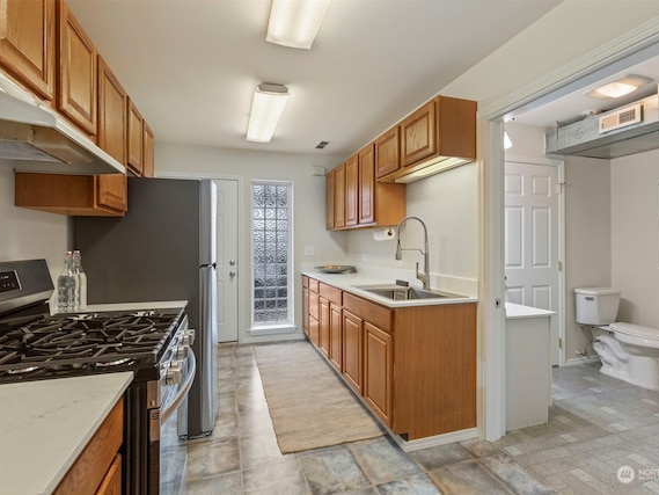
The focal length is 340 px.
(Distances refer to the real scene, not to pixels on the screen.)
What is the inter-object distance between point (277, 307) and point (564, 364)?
133 inches

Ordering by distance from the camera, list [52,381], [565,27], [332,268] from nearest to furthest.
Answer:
[52,381] < [565,27] < [332,268]

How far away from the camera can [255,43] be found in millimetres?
2026

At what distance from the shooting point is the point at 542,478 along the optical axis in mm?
1788

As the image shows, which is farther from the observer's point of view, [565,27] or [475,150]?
[475,150]

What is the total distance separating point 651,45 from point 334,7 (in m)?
1.37

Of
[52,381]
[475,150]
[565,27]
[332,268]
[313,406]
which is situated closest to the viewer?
[52,381]

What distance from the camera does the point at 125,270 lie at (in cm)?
212

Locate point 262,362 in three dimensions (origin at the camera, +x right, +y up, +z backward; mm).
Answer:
(-725, -1241, -3640)

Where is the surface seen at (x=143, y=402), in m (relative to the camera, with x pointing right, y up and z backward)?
(-0.58, -0.48, -1.05)

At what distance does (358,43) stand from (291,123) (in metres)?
1.49

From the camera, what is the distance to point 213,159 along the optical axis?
4244 millimetres

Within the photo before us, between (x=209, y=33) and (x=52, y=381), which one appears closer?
(x=52, y=381)

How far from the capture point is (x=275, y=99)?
268 cm

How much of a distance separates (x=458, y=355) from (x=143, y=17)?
2674 mm

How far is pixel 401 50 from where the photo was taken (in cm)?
209

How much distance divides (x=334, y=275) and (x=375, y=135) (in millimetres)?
1696

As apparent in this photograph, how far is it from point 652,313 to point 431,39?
137 inches

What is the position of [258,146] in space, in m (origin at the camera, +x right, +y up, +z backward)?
(-0.88, 1.26, -4.21)

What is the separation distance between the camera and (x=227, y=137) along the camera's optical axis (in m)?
3.84

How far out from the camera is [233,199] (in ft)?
14.1

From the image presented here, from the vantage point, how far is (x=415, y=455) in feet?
6.62

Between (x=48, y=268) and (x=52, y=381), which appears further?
(x=48, y=268)
